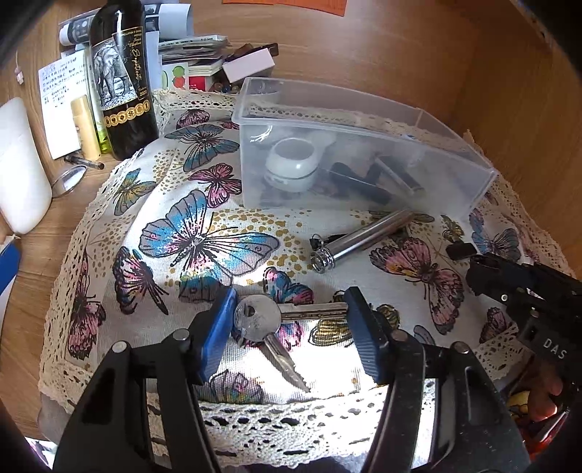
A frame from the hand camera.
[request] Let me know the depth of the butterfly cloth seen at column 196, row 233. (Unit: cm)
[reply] Close to 14.4 centimeters.
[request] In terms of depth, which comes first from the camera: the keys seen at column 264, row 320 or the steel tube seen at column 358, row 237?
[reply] Should be the keys.
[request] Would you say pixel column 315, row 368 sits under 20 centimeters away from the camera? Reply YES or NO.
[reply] YES
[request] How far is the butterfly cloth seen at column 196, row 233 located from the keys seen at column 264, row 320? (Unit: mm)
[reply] Best guess: 77 millimeters.
